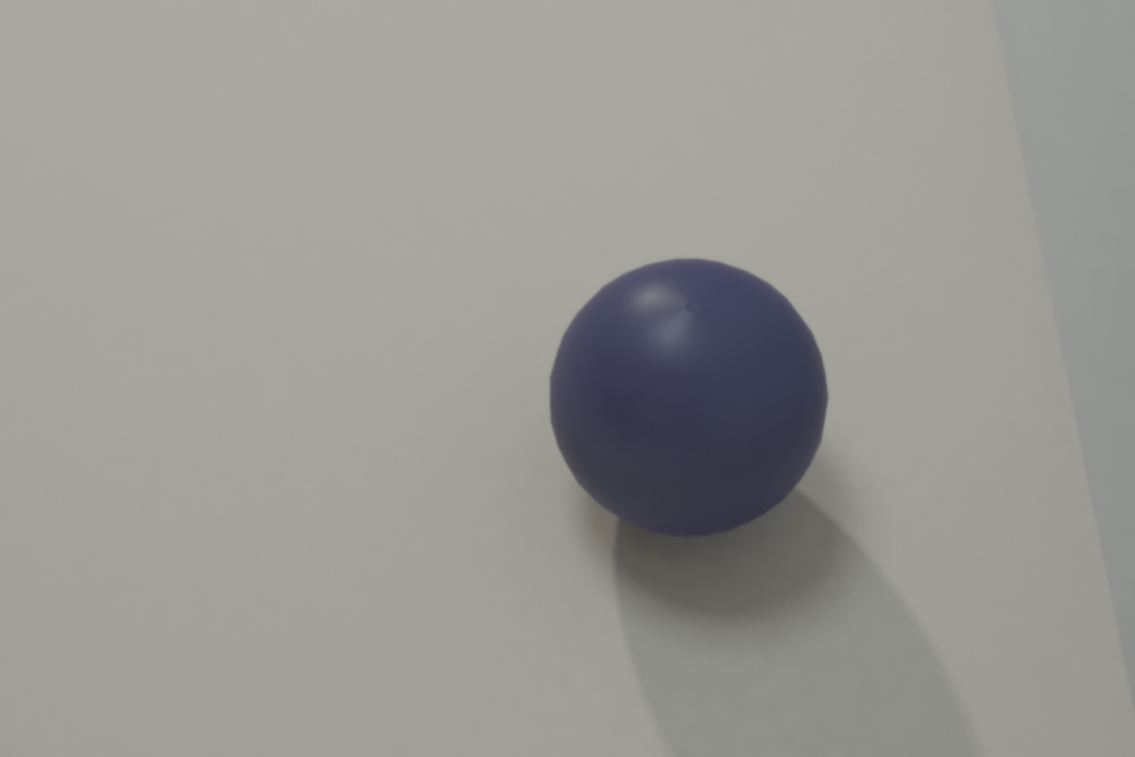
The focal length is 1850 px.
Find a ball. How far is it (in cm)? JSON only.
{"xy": [688, 397], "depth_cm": 29.2}
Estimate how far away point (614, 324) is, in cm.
30.0
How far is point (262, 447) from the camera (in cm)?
34.0
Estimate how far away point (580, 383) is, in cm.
30.1
